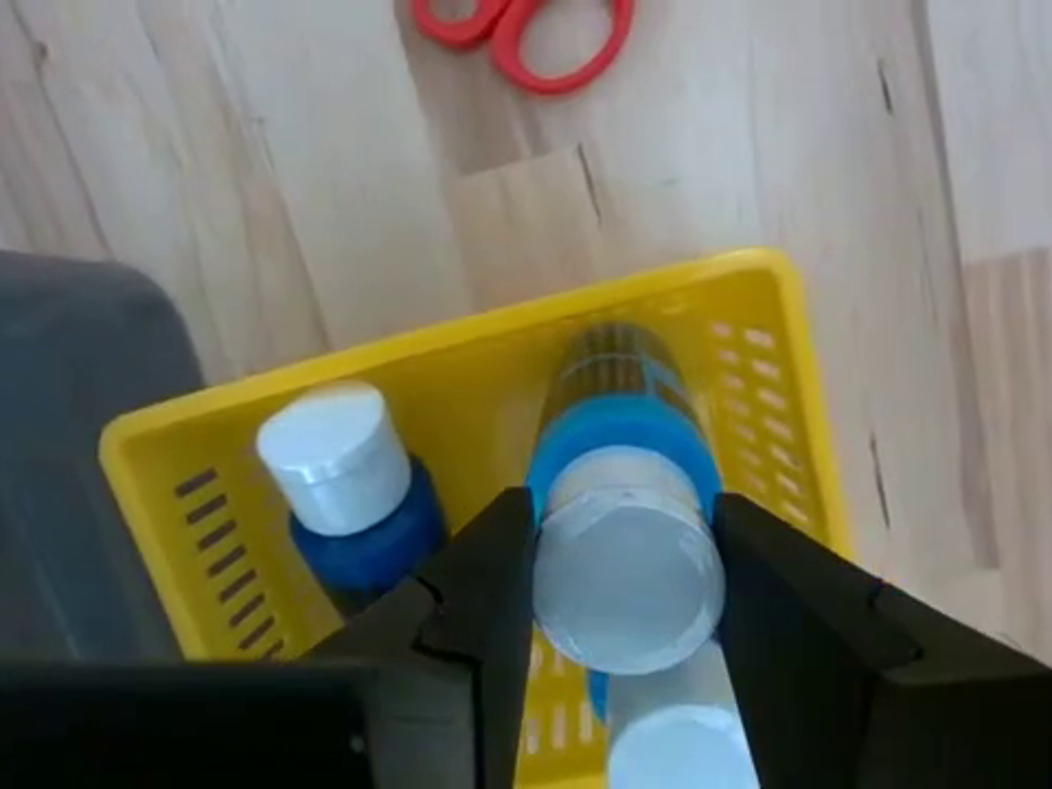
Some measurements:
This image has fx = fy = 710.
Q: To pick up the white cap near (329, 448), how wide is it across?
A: 2.6 cm
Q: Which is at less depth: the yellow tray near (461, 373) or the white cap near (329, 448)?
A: the white cap
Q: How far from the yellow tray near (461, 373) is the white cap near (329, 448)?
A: 6.3 cm
